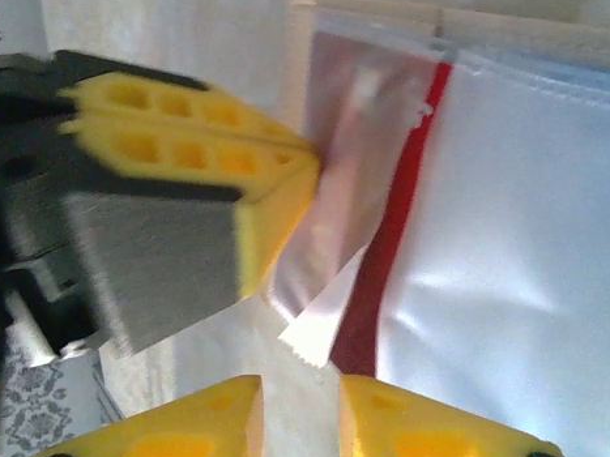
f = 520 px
gripper to the pale pockets seen at (559, 253) move?? left right up down fwd back Answer: Right 2 inches, up 1 inch, forward 1 inch
Do the fingers need to come up or go down in the wrist cam's view to aim at the pocket seen at (337, 188)? Answer: Up
Along the approach direction, how far must the gripper still advance to reach the red card seen at (395, 227)? Answer: 2 inches
